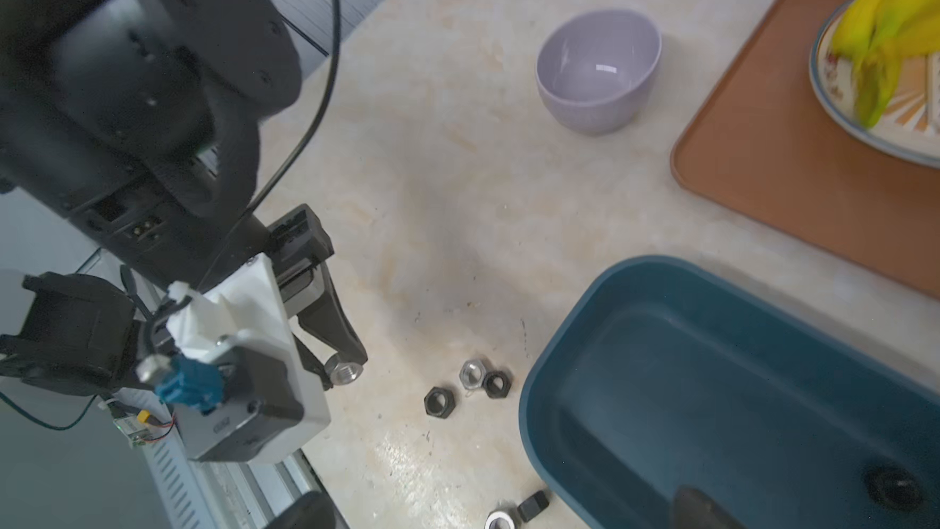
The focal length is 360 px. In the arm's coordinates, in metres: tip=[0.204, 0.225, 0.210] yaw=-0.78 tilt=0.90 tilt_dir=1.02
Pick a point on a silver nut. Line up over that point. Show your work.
Silver nut: at (473, 370)
Going straight down, the gripper lands at: (574, 473)
Offset right in the image ~ -0.086 m
Offset up in the image ~ 0.075 m
Image right, in the arm's axes = (cos(yaw), sin(yaw)) = (cos(-0.78), sin(-0.78)) = (0.711, -0.703)
Image up, in the arm's axes = (-sin(yaw), cos(yaw)) = (0.703, 0.711)
Move = offset right * image right + offset up * image up = -0.086 * (0.711, -0.703) + 0.075 * (0.703, 0.711) = (-0.008, 0.114) m
Goal = tip + move = (0.204, 0.225) + (-0.008, 0.114) = (0.196, 0.339) m
Distance to move = sqrt((-0.008)**2 + 0.114**2) = 0.114 m
Lined up to begin with (within 0.02 m)? 0.114 >= 0.02, so no
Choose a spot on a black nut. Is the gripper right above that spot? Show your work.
Black nut: at (441, 397)
Going straight down, the gripper lands at: (574, 473)
Offset right in the image ~ -0.115 m
Offset up in the image ~ 0.055 m
Image right, in the arm's axes = (cos(yaw), sin(yaw)) = (cos(-0.78), sin(-0.78)) = (0.711, -0.703)
Image up, in the arm's axes = (-sin(yaw), cos(yaw)) = (0.703, 0.711)
Move = offset right * image right + offset up * image up = -0.115 * (0.711, -0.703) + 0.055 * (0.703, 0.711) = (-0.043, 0.120) m
Goal = tip + move = (0.204, 0.225) + (-0.043, 0.120) = (0.161, 0.345) m
Distance to move = sqrt((-0.043)**2 + 0.120**2) = 0.127 m
Lined up (within 0.02 m)? 0.127 >= 0.02, so no
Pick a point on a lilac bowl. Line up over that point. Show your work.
Lilac bowl: at (597, 62)
Going straight down, the gripper lands at: (574, 473)
Offset right in the image ~ 0.050 m
Offset up in the image ~ 0.362 m
Image right, in the arm's axes = (cos(yaw), sin(yaw)) = (cos(-0.78), sin(-0.78)) = (0.711, -0.703)
Image up, in the arm's axes = (-sin(yaw), cos(yaw)) = (0.703, 0.711)
Move = offset right * image right + offset up * image up = 0.050 * (0.711, -0.703) + 0.362 * (0.703, 0.711) = (0.290, 0.222) m
Goal = tip + move = (0.204, 0.225) + (0.290, 0.222) = (0.494, 0.447) m
Distance to move = sqrt(0.290**2 + 0.222**2) = 0.365 m
Lined up to begin with (within 0.02 m)? 0.365 >= 0.02, so no
